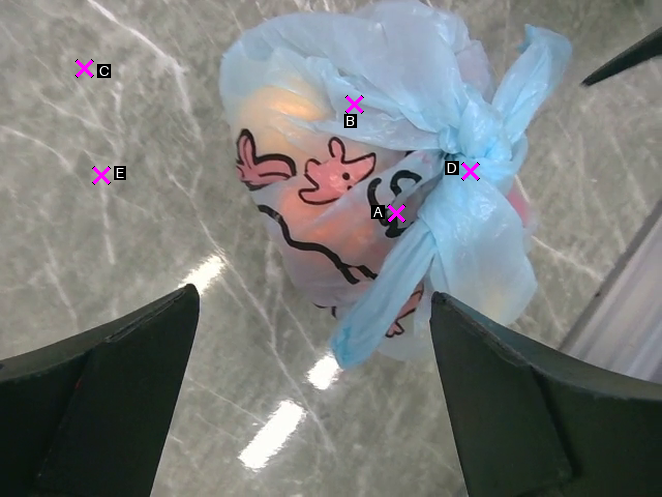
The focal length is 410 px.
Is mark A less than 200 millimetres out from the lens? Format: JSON {"result": false}
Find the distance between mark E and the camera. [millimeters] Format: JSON {"result_mm": 333}
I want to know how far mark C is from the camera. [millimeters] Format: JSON {"result_mm": 337}
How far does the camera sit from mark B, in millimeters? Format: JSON {"result_mm": 259}
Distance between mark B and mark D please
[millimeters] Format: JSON {"result_mm": 85}
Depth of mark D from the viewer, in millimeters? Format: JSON {"result_mm": 235}
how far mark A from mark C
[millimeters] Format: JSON {"result_mm": 294}
